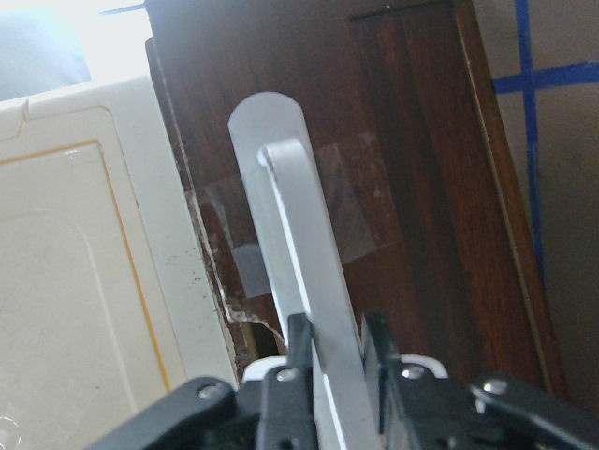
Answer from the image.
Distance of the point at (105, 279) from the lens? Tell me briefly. 10.2 in, roughly.
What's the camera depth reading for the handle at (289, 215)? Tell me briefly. Roughly 5.8 in from the viewpoint.
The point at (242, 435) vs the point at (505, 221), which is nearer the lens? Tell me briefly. Looks like the point at (242, 435).
